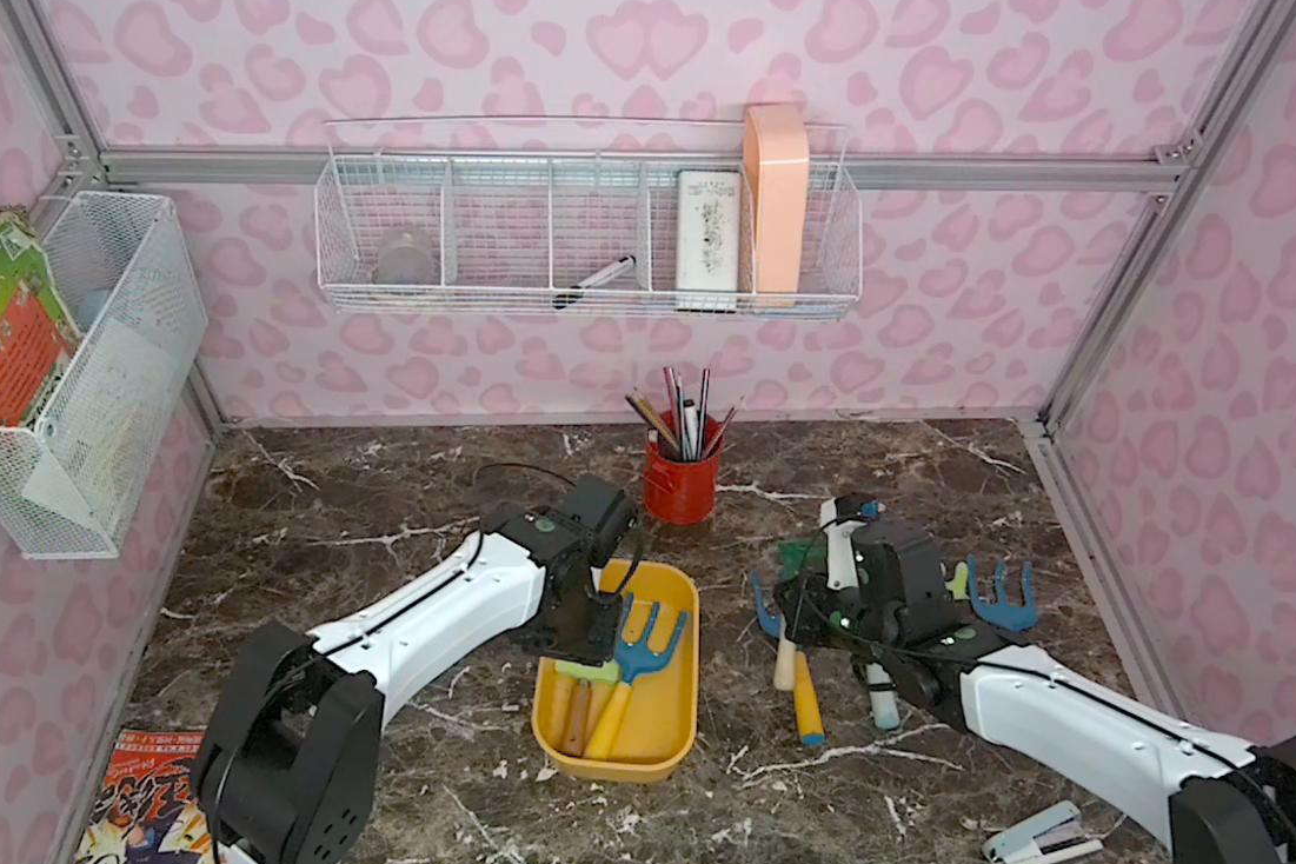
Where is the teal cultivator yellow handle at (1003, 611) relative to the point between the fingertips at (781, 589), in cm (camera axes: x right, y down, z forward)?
28.9, 4.0, 12.4
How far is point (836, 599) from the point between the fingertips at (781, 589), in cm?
11.4
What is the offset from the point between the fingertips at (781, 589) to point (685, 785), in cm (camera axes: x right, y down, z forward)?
-10.0, 20.1, -0.9
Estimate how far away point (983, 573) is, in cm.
106.7
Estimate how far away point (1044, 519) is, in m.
1.119
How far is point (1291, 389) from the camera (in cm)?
87.5
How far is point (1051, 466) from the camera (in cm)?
121.0
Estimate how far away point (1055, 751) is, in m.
0.564
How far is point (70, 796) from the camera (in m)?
0.949
